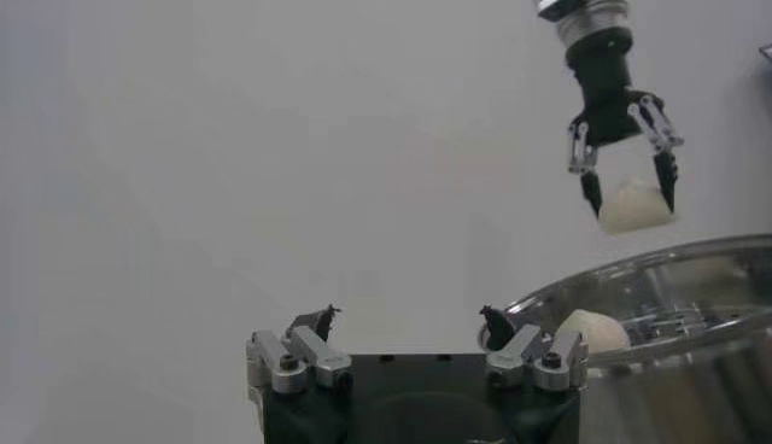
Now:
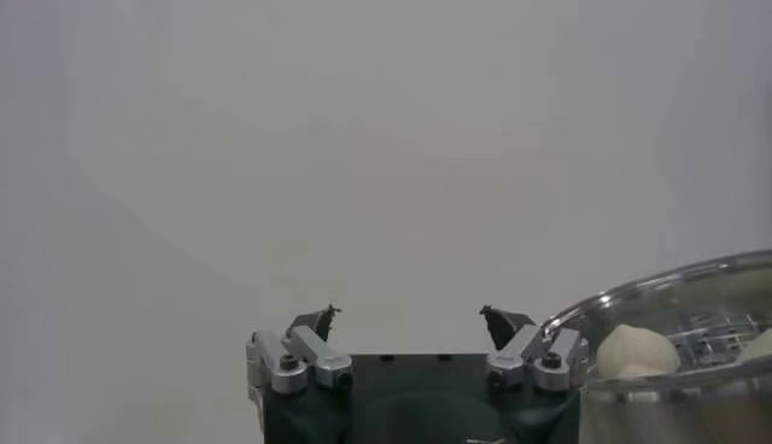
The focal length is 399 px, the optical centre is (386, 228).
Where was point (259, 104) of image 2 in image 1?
[227, 84]
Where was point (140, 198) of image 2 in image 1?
[97, 177]
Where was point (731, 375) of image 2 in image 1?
[668, 350]
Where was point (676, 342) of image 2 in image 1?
[628, 327]
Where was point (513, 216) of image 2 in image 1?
[480, 207]
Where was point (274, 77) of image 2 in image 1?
[243, 57]
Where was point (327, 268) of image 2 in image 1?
[293, 254]
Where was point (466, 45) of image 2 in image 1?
[439, 35]
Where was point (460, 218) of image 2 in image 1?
[428, 208]
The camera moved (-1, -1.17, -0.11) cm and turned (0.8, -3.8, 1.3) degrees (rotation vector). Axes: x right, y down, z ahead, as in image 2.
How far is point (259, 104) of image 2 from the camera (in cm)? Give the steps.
In image 1: (227, 84)
Lens distortion: small
With the camera's turn undone = (227, 84) rotated by (-0.8, 3.8, -1.3) degrees = (255, 97)
Parallax in y = 97 − 104 = -7 px, too small to triangulate
Depth ≈ 69.3 cm
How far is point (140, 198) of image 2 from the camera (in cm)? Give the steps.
In image 1: (97, 177)
Lens distortion: small
With the camera's turn undone = (97, 177) rotated by (-0.8, 3.8, -1.3) degrees = (135, 191)
Parallax in y = 191 − 198 = -7 px, too small to triangulate
Depth ≈ 65.3 cm
